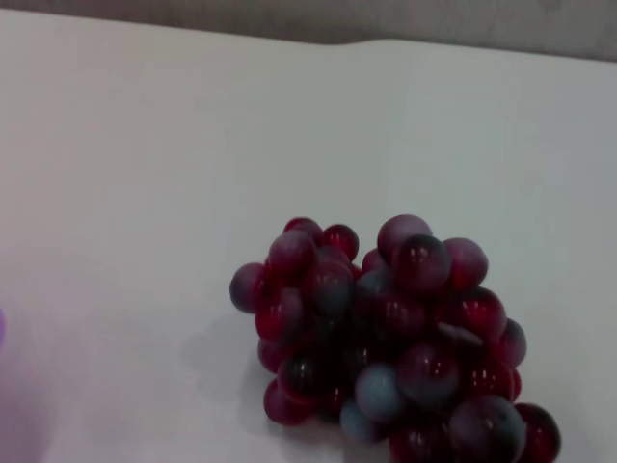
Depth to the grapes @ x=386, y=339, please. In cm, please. about 18.2 cm
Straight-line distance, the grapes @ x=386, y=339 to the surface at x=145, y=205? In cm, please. about 18.5 cm
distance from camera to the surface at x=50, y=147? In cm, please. about 36.1 cm
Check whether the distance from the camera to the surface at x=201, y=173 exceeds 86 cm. no
